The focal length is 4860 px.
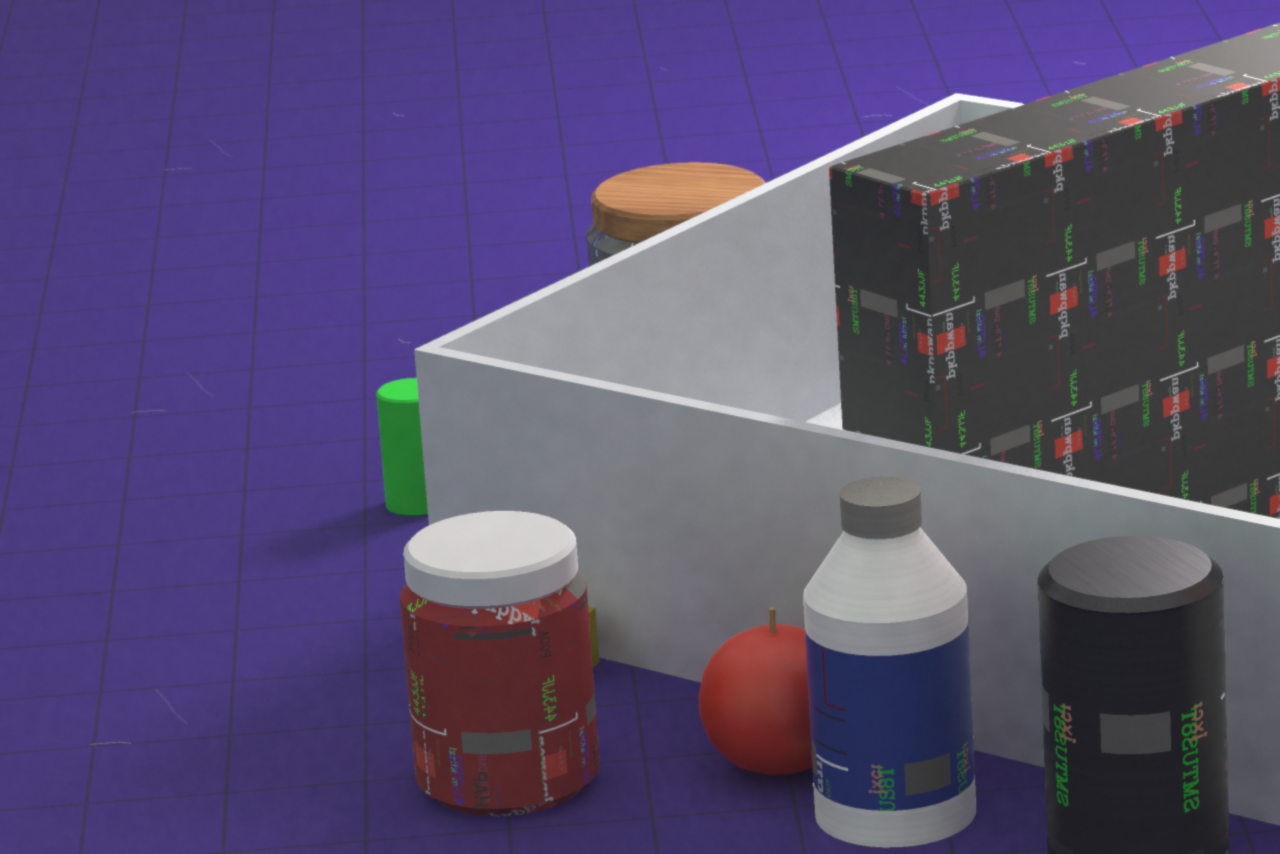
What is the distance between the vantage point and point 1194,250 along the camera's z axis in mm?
1983

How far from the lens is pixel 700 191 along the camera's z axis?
2258 millimetres

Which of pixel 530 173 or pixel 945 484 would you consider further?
pixel 530 173

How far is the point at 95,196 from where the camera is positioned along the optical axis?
2.634m

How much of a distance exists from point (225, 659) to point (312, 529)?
0.473 feet

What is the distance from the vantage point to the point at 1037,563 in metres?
1.840

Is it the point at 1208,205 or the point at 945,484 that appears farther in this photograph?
the point at 1208,205

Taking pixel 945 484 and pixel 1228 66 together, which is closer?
pixel 945 484

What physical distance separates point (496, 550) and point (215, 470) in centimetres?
41.3

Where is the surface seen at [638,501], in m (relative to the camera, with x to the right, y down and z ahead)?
(-0.001, 0.030, 1.957)

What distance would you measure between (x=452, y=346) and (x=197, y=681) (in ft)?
0.570

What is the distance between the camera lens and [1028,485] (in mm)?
1831

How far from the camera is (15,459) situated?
2259mm

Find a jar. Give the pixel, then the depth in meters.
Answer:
(499, 663), 1.831 meters

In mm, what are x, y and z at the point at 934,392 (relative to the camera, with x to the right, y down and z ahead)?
(116, -14, 1906)

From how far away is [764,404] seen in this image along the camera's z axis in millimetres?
2203

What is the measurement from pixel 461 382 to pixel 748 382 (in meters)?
0.229

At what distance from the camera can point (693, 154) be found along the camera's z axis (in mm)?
2637
